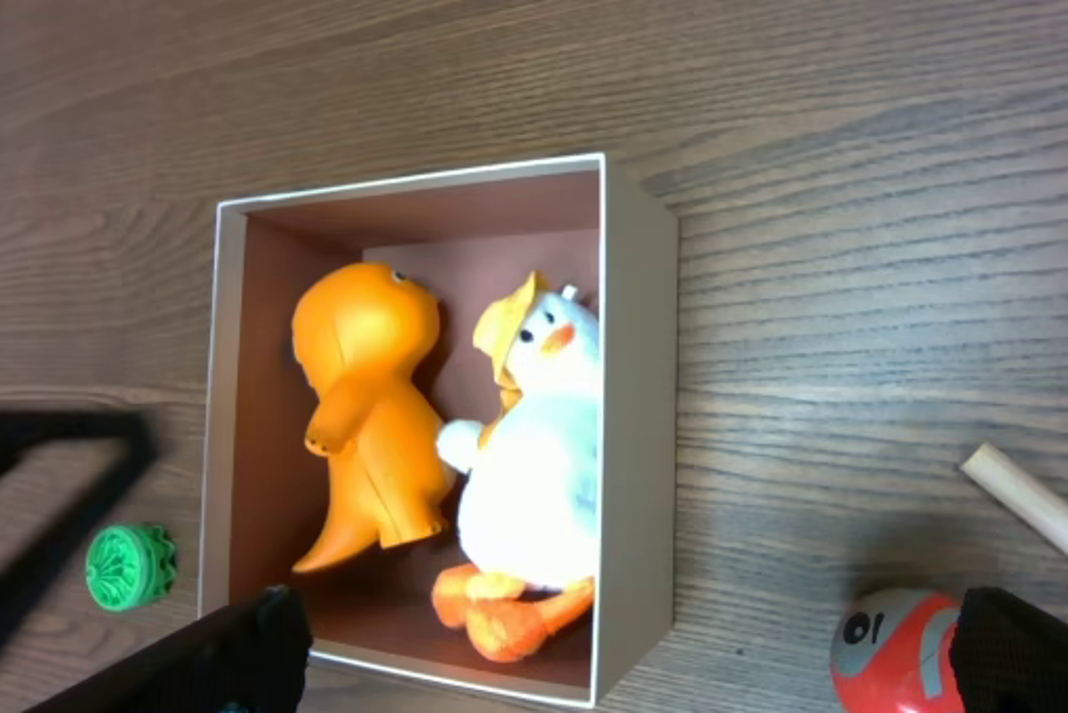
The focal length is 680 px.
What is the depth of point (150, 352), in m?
0.451
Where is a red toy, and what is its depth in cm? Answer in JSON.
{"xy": [894, 632], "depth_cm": 23.2}
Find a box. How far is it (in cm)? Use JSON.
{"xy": [465, 228], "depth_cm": 33.7}
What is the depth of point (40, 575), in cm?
17.3
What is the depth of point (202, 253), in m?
0.439
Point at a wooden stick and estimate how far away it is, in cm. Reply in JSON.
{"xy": [1020, 493], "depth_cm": 25.1}
